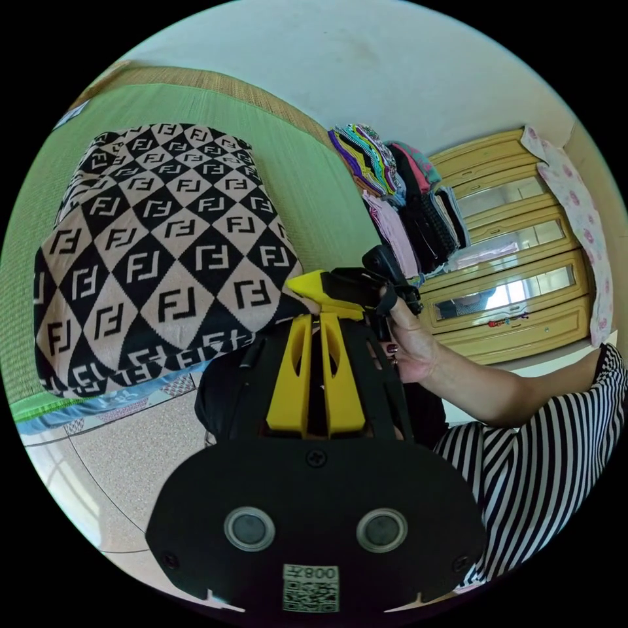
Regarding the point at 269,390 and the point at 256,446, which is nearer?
the point at 256,446

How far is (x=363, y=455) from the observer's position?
4.6cm

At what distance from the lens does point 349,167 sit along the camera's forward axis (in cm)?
84.5

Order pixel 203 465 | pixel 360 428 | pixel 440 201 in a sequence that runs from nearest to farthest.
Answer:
pixel 203 465 < pixel 360 428 < pixel 440 201

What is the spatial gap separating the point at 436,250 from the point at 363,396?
56.49 inches

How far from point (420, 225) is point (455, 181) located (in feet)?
2.627

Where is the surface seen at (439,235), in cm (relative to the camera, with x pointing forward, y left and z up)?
(104.8, -86.5, 59.3)

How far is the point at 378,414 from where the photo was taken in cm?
6.4

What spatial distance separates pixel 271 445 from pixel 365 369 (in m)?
0.053

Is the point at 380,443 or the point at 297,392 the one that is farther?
the point at 297,392

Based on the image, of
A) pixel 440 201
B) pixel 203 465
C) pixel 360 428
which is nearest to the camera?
pixel 203 465

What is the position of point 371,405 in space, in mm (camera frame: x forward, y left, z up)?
(67, -22, -35)

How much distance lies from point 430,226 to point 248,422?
150.1 cm

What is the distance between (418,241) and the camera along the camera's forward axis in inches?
45.21

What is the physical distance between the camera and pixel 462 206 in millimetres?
1178

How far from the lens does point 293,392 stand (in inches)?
2.87

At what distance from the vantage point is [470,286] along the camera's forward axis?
1360 millimetres

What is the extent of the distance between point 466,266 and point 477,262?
0.127 m

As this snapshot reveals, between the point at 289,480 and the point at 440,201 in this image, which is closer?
the point at 289,480

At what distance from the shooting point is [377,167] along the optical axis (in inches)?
31.16

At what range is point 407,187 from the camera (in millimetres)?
1108

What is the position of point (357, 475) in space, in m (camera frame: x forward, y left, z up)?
(0.041, -0.012, -0.046)

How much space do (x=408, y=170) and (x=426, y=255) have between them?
698 mm
